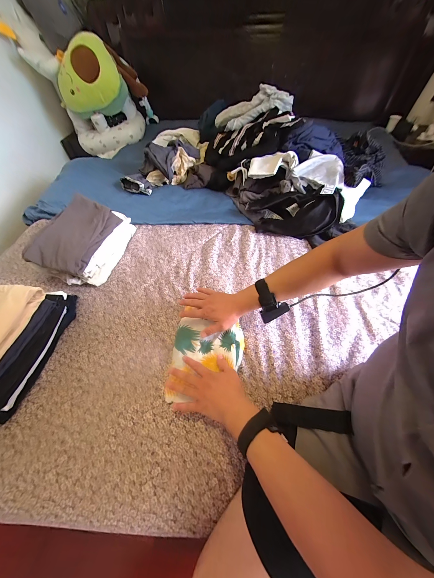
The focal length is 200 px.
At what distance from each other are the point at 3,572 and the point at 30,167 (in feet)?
6.393

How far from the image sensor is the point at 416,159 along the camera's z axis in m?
1.171

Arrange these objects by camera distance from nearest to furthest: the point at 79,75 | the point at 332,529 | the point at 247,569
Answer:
1. the point at 332,529
2. the point at 247,569
3. the point at 79,75

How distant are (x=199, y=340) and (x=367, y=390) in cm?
33.3

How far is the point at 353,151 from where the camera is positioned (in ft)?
2.496

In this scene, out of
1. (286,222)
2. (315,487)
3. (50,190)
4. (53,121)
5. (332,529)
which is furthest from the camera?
(53,121)

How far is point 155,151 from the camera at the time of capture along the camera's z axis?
2.691ft

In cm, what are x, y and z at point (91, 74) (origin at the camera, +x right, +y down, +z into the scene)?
(-64.3, -110.4, 102.4)

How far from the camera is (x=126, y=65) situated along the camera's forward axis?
1.135 meters

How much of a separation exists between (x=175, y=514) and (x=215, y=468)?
9.7 cm

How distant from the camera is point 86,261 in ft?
1.903

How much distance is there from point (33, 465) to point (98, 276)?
454 mm

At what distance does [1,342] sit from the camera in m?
0.406

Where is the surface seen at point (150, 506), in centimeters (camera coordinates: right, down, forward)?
(-12.1, 39.8, 36.5)

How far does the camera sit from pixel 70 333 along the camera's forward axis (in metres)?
0.544

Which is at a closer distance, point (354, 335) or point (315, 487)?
point (315, 487)

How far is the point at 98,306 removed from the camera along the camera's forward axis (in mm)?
586

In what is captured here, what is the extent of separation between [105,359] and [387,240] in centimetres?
60.2

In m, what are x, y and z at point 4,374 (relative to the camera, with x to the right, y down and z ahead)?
(-0.443, 0.177, 0.415)

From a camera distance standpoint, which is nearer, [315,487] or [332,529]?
[332,529]

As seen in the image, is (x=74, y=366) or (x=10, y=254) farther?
(x=10, y=254)

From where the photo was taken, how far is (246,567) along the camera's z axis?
282mm

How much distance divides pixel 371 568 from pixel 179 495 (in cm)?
32.4
